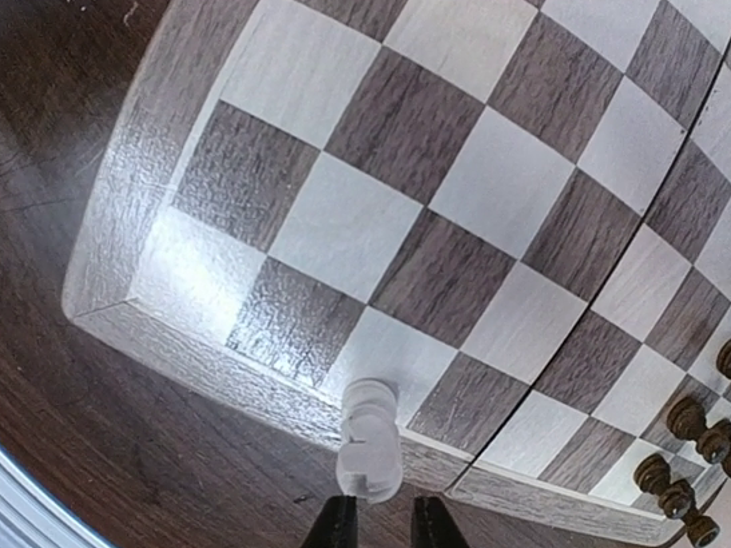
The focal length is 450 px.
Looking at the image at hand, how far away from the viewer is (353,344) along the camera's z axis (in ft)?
0.411

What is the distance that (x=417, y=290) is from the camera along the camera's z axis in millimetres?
121

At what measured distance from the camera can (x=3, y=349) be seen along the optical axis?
153 millimetres

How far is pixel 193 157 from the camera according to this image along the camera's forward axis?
10.9 centimetres

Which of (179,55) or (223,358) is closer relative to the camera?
(179,55)

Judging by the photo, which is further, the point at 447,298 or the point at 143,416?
the point at 143,416

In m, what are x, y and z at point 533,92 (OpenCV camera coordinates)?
(0.043, -0.047, 0.105)

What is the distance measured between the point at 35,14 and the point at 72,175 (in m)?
0.063

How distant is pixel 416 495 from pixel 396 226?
0.405 feet

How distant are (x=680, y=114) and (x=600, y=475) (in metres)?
0.132

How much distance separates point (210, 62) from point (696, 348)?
0.179 meters

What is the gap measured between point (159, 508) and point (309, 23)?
0.207m

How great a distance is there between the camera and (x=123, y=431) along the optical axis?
0.165 meters

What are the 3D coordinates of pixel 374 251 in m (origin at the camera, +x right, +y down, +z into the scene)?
(0.002, -0.006, 0.117)

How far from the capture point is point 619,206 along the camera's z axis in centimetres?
11.4

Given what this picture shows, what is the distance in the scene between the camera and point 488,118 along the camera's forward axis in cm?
10.7

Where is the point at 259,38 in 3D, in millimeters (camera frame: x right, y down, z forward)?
(-26, -58, 100)

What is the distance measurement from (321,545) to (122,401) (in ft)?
0.415

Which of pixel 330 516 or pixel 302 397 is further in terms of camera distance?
pixel 302 397

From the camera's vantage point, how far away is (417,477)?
0.142 m

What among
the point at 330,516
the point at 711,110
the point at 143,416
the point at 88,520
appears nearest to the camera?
the point at 330,516

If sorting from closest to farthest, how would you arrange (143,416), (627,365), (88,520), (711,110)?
(711,110)
(627,365)
(143,416)
(88,520)

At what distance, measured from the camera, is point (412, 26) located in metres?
0.100
